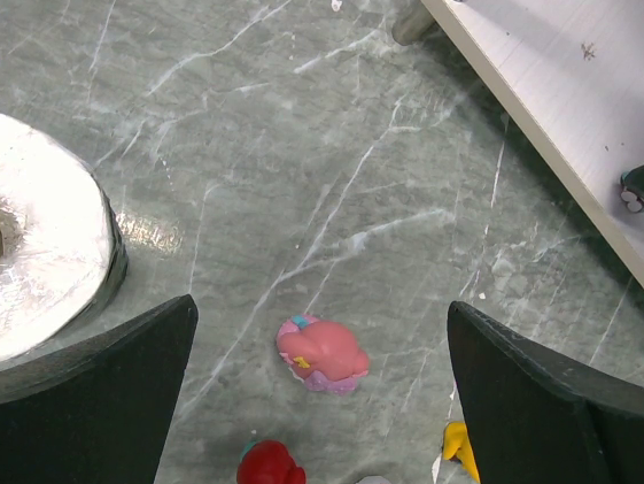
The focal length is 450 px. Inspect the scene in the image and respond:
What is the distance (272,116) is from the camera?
12.59 inches

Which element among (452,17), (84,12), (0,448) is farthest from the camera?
(452,17)

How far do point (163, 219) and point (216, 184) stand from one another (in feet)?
0.13

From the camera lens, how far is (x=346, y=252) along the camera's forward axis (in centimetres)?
32.9

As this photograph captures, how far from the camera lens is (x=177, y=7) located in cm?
30.4

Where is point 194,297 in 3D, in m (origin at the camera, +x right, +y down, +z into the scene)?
(-0.081, 0.035, 0.287)

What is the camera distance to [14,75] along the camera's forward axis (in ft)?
0.87

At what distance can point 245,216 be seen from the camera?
0.30 m

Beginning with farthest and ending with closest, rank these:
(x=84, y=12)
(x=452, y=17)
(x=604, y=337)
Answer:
(x=604, y=337) > (x=452, y=17) > (x=84, y=12)

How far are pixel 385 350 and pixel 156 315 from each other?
0.23m

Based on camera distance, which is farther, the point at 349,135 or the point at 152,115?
the point at 349,135

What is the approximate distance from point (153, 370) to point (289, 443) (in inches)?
8.19

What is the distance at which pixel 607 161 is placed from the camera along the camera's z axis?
13.70 inches

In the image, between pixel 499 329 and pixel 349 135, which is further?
pixel 349 135

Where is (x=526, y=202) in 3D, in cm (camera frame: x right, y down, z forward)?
(18.4, -3.5, 39.8)

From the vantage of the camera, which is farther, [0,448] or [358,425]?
[358,425]

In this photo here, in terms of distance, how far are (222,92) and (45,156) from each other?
6.16 inches

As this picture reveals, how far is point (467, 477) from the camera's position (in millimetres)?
345

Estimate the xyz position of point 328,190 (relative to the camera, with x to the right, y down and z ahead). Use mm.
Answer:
(5, -37, 329)

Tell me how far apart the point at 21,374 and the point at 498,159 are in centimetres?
38.5

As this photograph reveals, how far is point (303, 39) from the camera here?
0.34 m

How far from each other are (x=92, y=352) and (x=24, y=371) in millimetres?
14

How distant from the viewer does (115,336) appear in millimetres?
108
